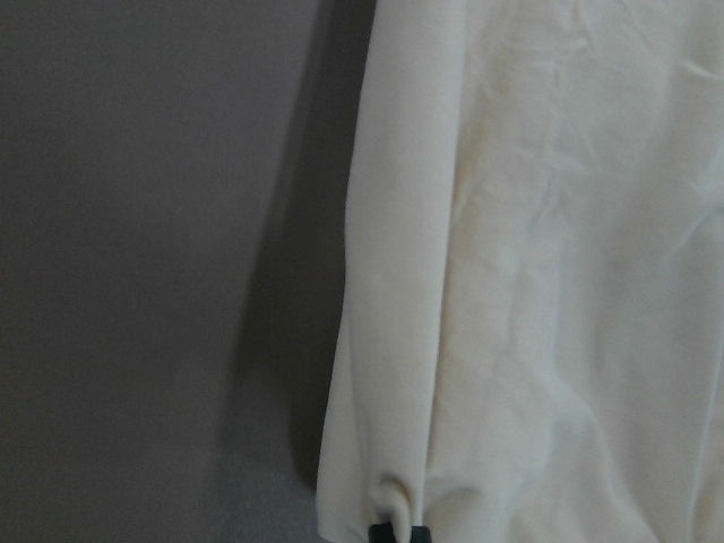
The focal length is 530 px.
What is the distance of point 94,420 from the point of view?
0.160 meters

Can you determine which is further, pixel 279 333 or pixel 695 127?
pixel 695 127

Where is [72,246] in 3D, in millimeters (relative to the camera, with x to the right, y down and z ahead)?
(-86, -8, 155)

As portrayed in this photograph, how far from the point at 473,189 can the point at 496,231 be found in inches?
0.74

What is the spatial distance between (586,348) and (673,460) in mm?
70

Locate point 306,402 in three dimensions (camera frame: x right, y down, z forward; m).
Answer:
(-0.020, 0.045, 0.185)

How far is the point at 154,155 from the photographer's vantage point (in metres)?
0.162

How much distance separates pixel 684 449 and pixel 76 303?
0.850 ft

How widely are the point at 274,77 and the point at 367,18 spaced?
0.042 metres

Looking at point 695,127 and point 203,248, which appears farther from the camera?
point 695,127

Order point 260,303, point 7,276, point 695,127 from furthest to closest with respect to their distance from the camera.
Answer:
point 695,127
point 260,303
point 7,276

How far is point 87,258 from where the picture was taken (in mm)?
157

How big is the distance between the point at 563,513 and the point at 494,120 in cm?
16.6

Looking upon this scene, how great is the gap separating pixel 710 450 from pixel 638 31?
196mm

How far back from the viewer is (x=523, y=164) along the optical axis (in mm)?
214

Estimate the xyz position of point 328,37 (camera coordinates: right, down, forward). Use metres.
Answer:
(-0.012, -0.082, 0.182)

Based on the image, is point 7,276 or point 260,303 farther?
point 260,303

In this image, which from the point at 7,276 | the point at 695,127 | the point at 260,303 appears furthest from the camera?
the point at 695,127

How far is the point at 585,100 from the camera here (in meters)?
0.227

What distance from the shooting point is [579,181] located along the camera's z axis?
227 mm

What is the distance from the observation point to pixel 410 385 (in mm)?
159

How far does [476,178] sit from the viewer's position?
205 millimetres

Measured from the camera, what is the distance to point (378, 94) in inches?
6.75
